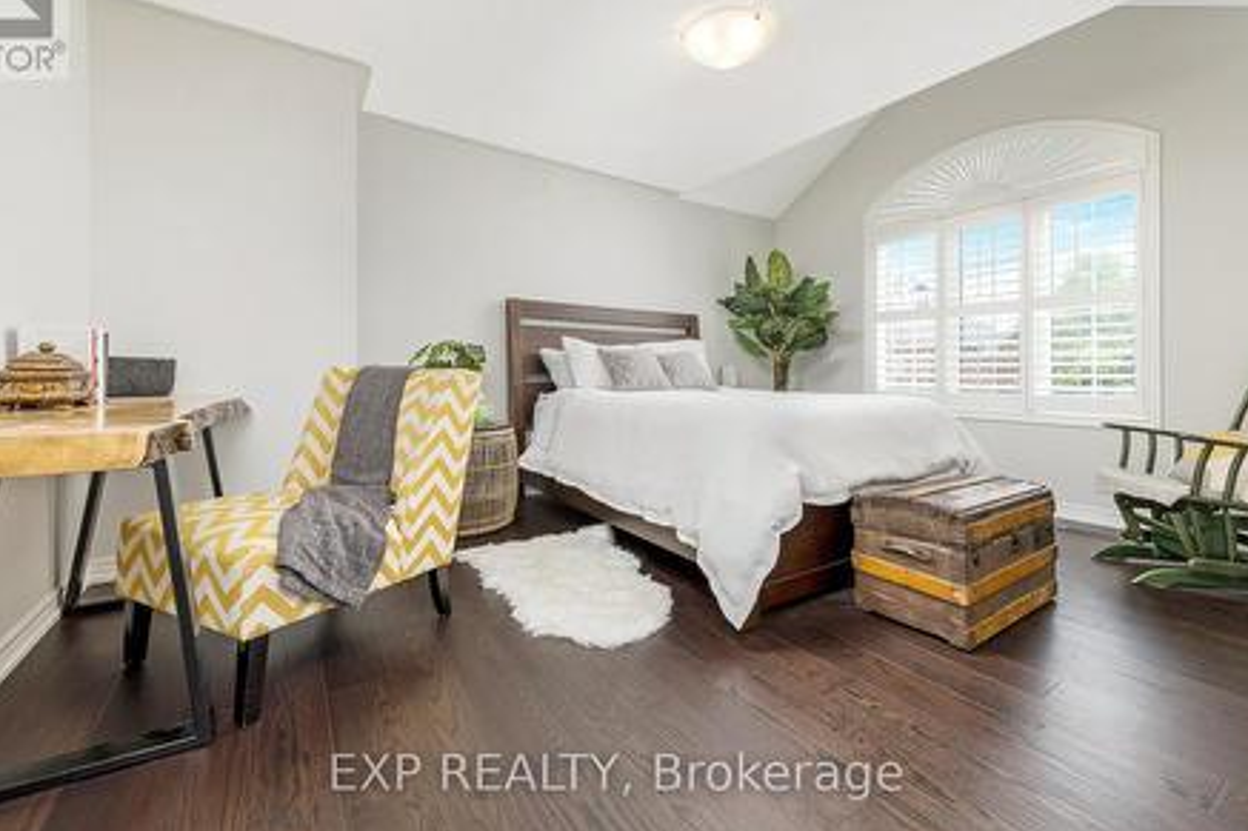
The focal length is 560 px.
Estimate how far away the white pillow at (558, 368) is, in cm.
376.8
